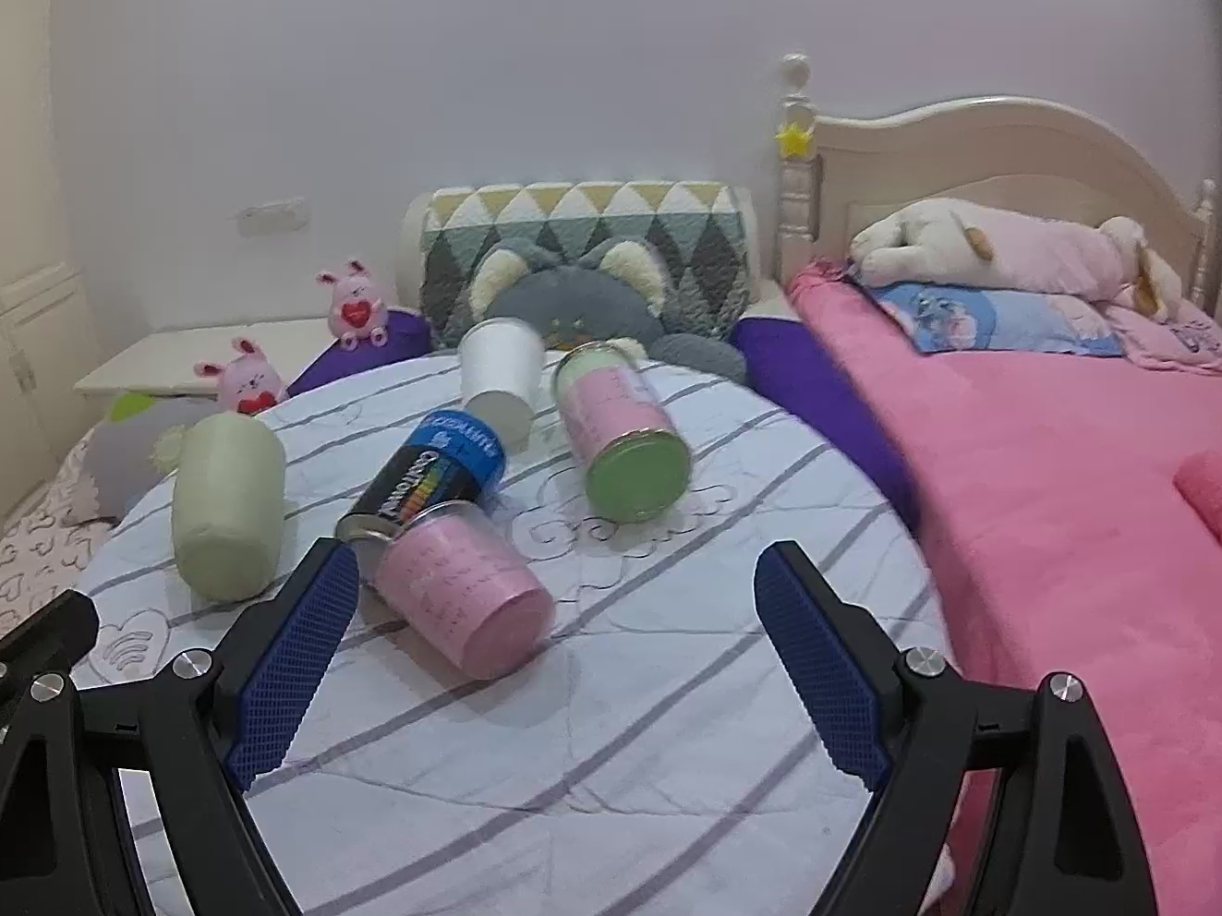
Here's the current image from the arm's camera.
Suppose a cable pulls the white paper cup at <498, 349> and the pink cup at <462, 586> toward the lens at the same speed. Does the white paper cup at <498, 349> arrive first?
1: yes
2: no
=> 2
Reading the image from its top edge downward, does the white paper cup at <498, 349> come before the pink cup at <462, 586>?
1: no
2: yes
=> 2
